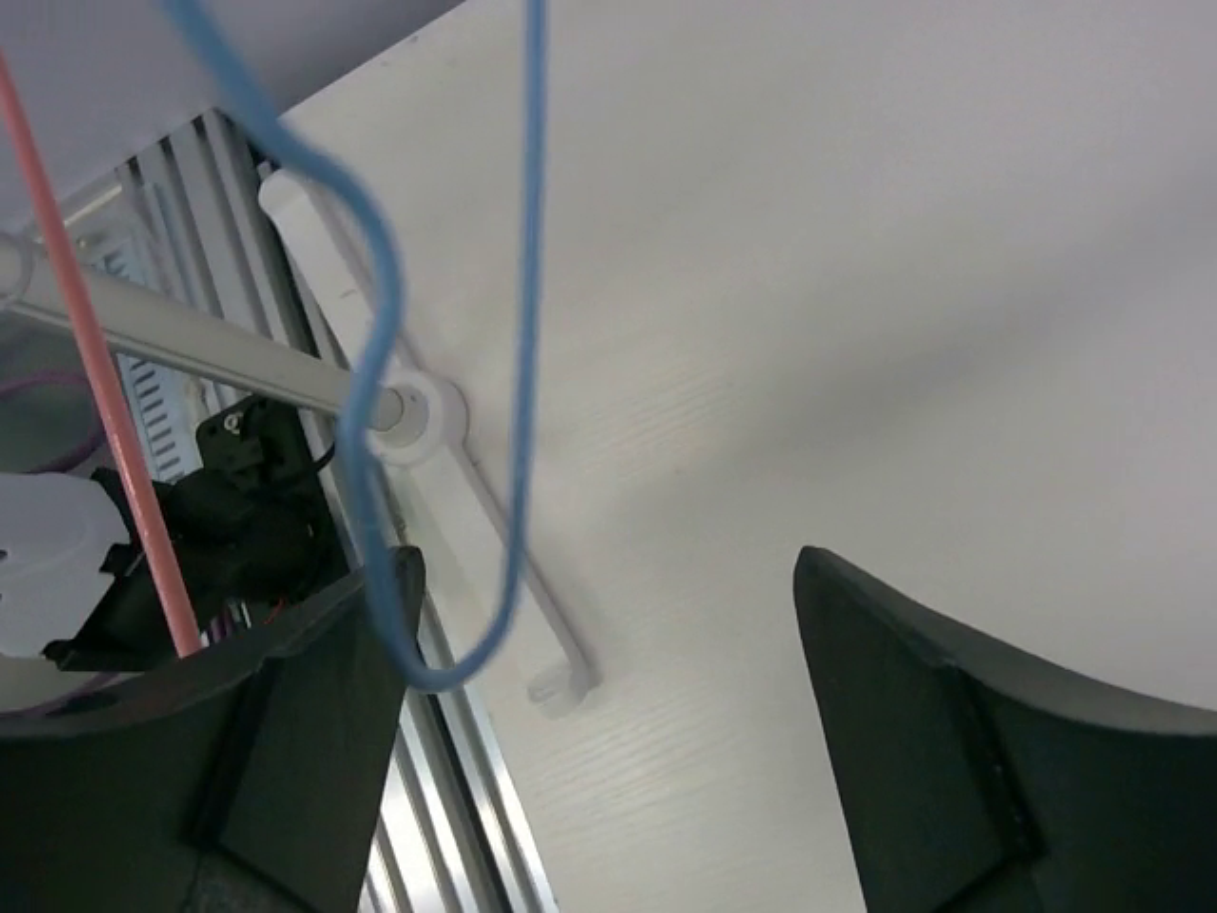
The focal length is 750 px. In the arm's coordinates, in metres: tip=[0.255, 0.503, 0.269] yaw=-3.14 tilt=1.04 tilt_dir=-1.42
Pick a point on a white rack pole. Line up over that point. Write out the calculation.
White rack pole: at (210, 352)
Going straight down, the gripper lands at: (732, 573)
Offset right in the picture ≈ -0.167 m
Offset up in the picture ≈ 0.079 m
Picture right, in the arm's axes = (cos(yaw), sin(yaw)) = (cos(-3.14), sin(-3.14)) = (-1.000, -0.002)
Picture up, in the arm's axes = (-sin(yaw), cos(yaw)) = (0.002, -1.000)
Move = offset right × picture right + offset up × picture up = -0.167 × (-1.000, -0.002) + 0.079 × (0.002, -1.000) = (0.167, -0.079) m
Target = tip + move = (0.255, 0.503) + (0.167, -0.079) = (0.422, 0.424) m
Distance to move = √(0.167² + (-0.079)²) = 0.185 m
Lined up to begin with (within 0.02 m)? 0.185 ≥ 0.02, so no
